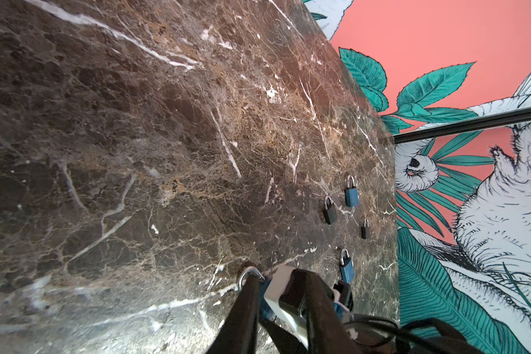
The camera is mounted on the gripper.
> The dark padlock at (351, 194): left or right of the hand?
With the gripper as reference, the dark padlock at (351, 194) sits to the right.
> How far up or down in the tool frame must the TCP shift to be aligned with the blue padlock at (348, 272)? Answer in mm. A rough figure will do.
The up/down offset of the blue padlock at (348, 272) from the tool axis, in the gripper's own frame, is 283 millimetres down.
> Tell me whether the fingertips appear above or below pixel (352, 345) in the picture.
The fingertips appear above pixel (352, 345) in the picture.
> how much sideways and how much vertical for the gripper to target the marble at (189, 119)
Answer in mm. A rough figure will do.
To point right at the marble at (189, 119), I need to shift 97 millimetres to the left and 35 millimetres up.
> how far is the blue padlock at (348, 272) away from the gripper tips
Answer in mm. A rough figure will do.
The blue padlock at (348, 272) lies roughly 388 millimetres from the fingertips.
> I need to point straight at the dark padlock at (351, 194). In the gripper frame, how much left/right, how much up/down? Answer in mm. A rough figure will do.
To line the gripper up with the dark padlock at (351, 194) in its own frame, it should move 175 millimetres to the right and 172 millimetres down.
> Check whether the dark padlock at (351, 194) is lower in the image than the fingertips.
No.
